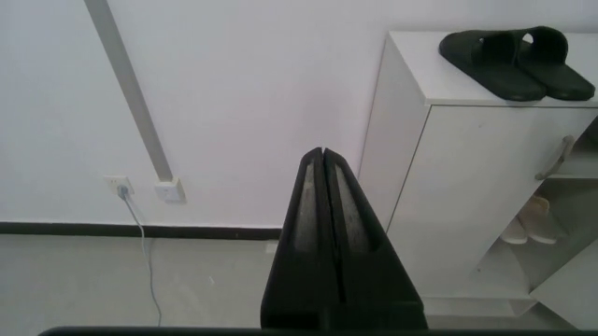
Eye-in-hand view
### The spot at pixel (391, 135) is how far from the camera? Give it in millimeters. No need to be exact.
Depth: 599 mm.

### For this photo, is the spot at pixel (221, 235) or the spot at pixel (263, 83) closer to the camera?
The spot at pixel (263, 83) is closer to the camera.

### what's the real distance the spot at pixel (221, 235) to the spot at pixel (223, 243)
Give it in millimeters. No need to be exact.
30 mm or so.

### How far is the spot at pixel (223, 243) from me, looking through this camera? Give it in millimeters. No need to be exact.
Maybe 1118 mm.

